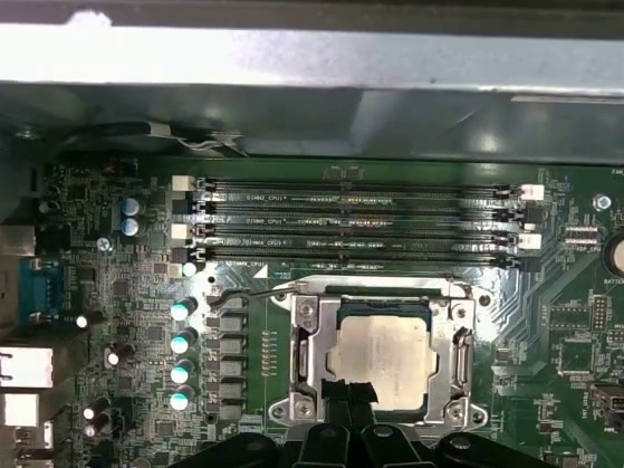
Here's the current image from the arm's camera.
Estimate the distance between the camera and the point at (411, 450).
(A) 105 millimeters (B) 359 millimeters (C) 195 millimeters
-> A
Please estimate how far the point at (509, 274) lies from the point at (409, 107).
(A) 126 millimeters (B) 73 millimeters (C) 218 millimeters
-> A
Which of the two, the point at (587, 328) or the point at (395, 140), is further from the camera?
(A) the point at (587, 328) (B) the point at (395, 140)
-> A
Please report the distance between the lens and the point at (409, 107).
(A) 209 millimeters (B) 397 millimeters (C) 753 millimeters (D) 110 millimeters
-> D
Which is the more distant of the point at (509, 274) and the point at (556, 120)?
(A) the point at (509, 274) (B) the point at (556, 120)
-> A
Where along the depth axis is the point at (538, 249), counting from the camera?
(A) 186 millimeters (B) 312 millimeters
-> A
